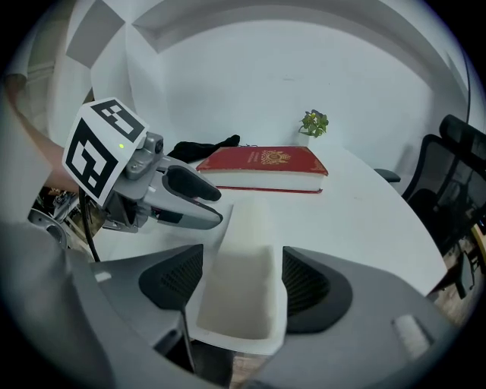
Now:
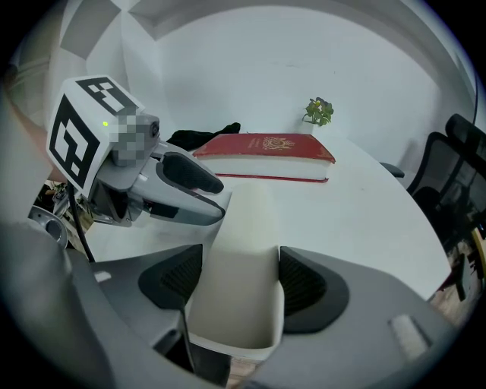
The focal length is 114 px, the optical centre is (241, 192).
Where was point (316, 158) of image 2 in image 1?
[310, 171]
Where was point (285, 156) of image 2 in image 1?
[282, 171]
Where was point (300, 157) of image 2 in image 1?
[295, 171]
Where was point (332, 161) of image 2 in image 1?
[326, 174]
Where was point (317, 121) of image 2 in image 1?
[313, 133]
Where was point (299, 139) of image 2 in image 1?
[295, 152]
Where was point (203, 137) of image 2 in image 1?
[204, 149]
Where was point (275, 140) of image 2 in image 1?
[272, 153]
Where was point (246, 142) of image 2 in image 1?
[245, 156]
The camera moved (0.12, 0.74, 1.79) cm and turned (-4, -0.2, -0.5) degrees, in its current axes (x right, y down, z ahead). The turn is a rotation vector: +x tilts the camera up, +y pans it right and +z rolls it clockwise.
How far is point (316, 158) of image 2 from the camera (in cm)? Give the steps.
Same point in image 1: (310, 171)
Lens distortion: too large to triangulate
Depth ~ 16.9 cm
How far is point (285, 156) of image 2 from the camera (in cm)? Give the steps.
Same point in image 1: (282, 171)
Lens distortion: small
Corrected for the turn = (282, 171) rotated by (4, 0.2, 0.5) degrees = (283, 163)
Shift in y = 163 - 156 = 7 px, too small to triangulate
Depth ~ 18.2 cm
